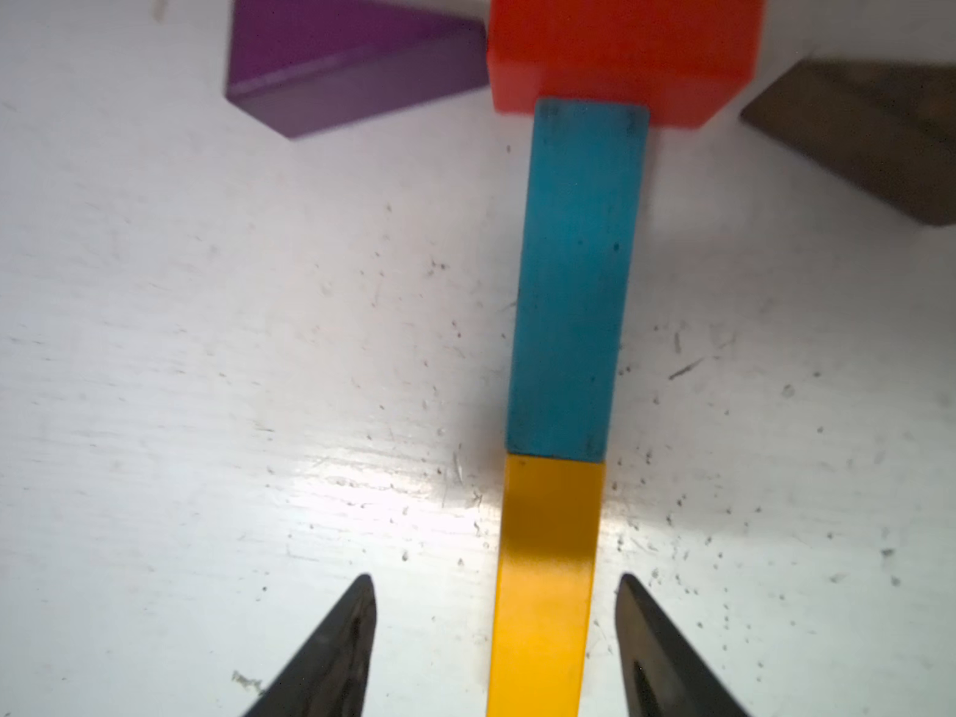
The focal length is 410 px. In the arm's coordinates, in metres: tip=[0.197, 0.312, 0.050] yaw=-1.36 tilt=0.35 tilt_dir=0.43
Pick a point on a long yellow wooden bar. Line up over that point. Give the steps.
Long yellow wooden bar: at (548, 572)
Spot straight below the gripper: (506, 532)
Offset right in the picture ≈ 0.013 m
Offset up in the picture ≈ -0.011 m
Picture right, in the arm's axes = (cos(yaw), sin(yaw)) = (cos(-1.36), sin(-1.36)) = (0.209, -0.978)
Picture up, in the arm's axes = (-sin(yaw), cos(yaw)) = (0.978, 0.209)
Move = offset right × picture right + offset up × picture up = 0.013 × (0.209, -0.978) + (-0.011) × (0.978, 0.209) = (-0.008, -0.015) m
New position = tip + move = (0.197, 0.312) + (-0.008, -0.015) = (0.189, 0.297) m
Length of the move = √((-0.008)² + (-0.015)²) = 0.017 m
Lined up before the move (within 0.02 m)? 0.017 < 0.02, so yes
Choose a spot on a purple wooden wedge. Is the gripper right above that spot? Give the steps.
Purple wooden wedge: at (351, 64)
Spot straight below the gripper: (506, 532)
Offset right in the picture ≈ -0.037 m
Offset up in the picture ≈ 0.115 m
Picture right, in the arm's axes = (cos(yaw), sin(yaw)) = (cos(-1.36), sin(-1.36)) = (0.209, -0.978)
Picture up, in the arm's axes = (-sin(yaw), cos(yaw)) = (0.978, 0.209)
Move = offset right × picture right + offset up × picture up = -0.037 × (0.209, -0.978) + 0.115 × (0.978, 0.209) = (0.105, 0.060) m
New position = tip + move = (0.197, 0.312) + (0.105, 0.060) = (0.302, 0.372) m
Length of the move = √(0.105² + 0.060²) = 0.121 m
Lined up (within 0.02 m)? 0.121 ≥ 0.02, so no
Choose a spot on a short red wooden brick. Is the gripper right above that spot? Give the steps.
Short red wooden brick: at (623, 50)
Spot straight below the gripper: (506, 532)
Offset right in the picture ≈ 0.027 m
Offset up in the picture ≈ 0.115 m
Picture right, in the arm's axes = (cos(yaw), sin(yaw)) = (cos(-1.36), sin(-1.36)) = (0.209, -0.978)
Picture up, in the arm's axes = (-sin(yaw), cos(yaw)) = (0.978, 0.209)
Move = offset right × picture right + offset up × picture up = 0.027 × (0.209, -0.978) + 0.115 × (0.978, 0.209) = (0.118, -0.002) m
New position = tip + move = (0.197, 0.312) + (0.118, -0.002) = (0.315, 0.310) m
Length of the move = √(0.118² + (-0.002)²) = 0.118 m
Lined up (within 0.02 m)? 0.118 ≥ 0.02, so no
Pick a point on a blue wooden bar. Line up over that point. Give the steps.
Blue wooden bar: at (577, 279)
Spot straight below the gripper: (506, 532)
Offset right in the picture ≈ 0.019 m
Offset up in the picture ≈ 0.070 m
Picture right, in the arm's axes = (cos(yaw), sin(yaw)) = (cos(-1.36), sin(-1.36)) = (0.209, -0.978)
Picture up, in the arm's axes = (-sin(yaw), cos(yaw)) = (0.978, 0.209)
Move = offset right × picture right + offset up × picture up = 0.019 × (0.209, -0.978) + 0.070 × (0.978, 0.209) = (0.072, -0.004) m
New position = tip + move = (0.197, 0.312) + (0.072, -0.004) = (0.269, 0.308) m
Length of the move = √(0.072² + (-0.004)²) = 0.072 m
Lined up before the move (within 0.02 m)? 0.072 ≥ 0.02, so no
